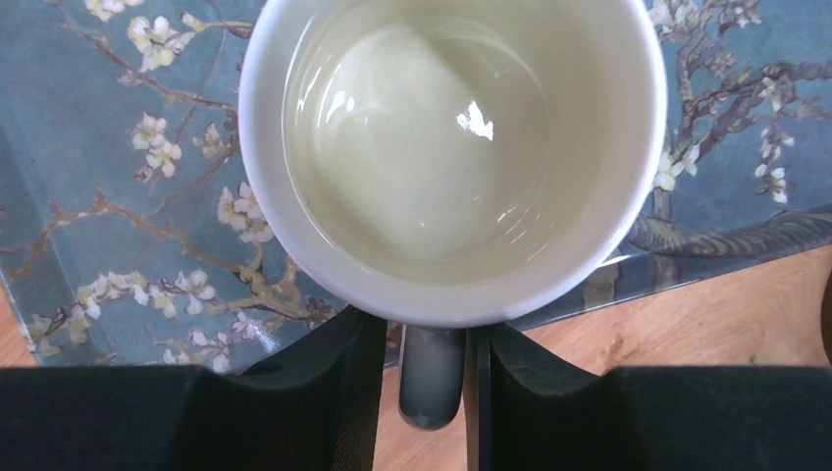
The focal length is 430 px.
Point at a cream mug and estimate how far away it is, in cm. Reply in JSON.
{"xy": [497, 205], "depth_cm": 13.0}
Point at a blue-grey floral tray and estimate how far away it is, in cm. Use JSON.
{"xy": [154, 279], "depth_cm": 17.6}
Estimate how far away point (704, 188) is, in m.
0.179
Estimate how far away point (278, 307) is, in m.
0.180
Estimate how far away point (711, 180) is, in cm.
17.8
